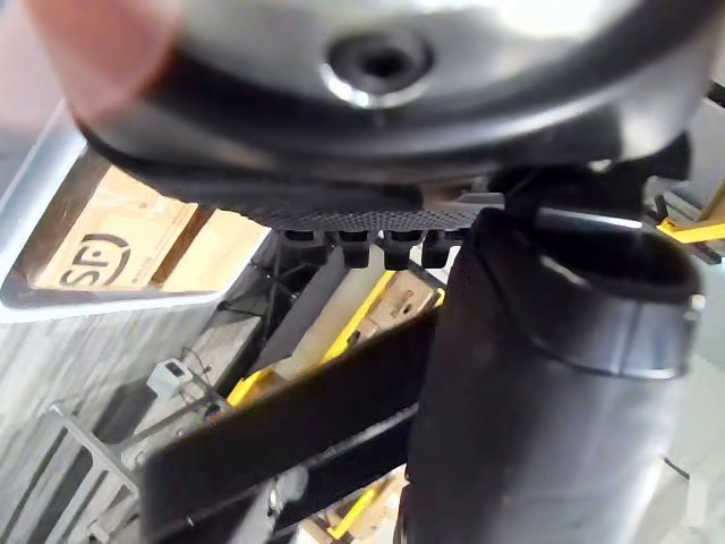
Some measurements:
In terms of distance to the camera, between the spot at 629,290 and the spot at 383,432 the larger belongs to the spot at 383,432.
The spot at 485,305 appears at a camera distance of 0.053 metres.
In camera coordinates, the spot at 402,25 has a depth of 0.037 metres.
